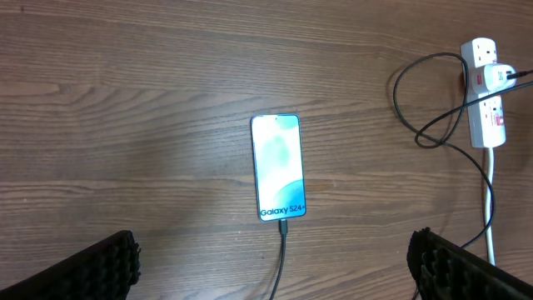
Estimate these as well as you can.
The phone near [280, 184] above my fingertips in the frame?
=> Yes.
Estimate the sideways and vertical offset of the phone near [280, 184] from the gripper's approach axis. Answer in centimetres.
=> Right by 2.0 centimetres, then down by 15.5 centimetres.
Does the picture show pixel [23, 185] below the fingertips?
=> No.
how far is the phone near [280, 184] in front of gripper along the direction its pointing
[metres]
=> 0.276 metres.
